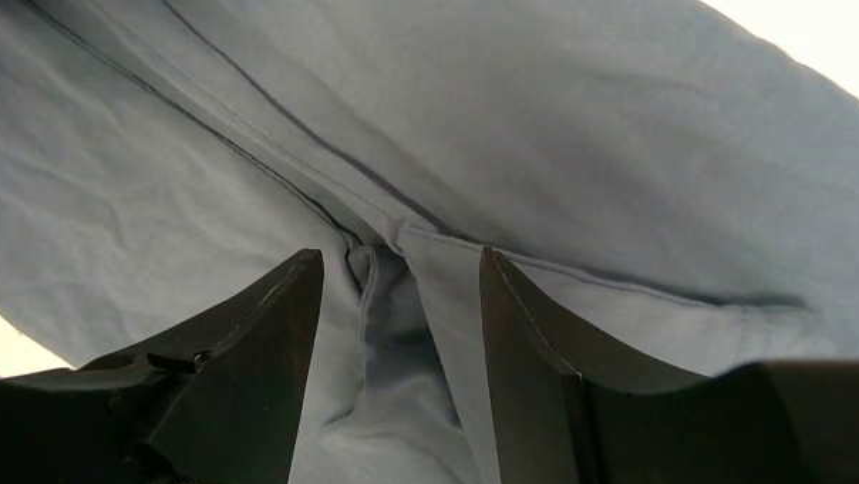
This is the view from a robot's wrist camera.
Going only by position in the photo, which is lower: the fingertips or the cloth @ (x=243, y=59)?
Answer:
The fingertips are lower in the photo.
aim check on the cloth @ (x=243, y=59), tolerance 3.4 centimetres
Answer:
No.
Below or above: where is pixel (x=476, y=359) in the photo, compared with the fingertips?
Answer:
Pixel (x=476, y=359) appears below the fingertips in the photo.
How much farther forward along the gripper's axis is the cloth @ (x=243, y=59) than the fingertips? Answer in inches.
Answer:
2.7 inches from the fingertips.
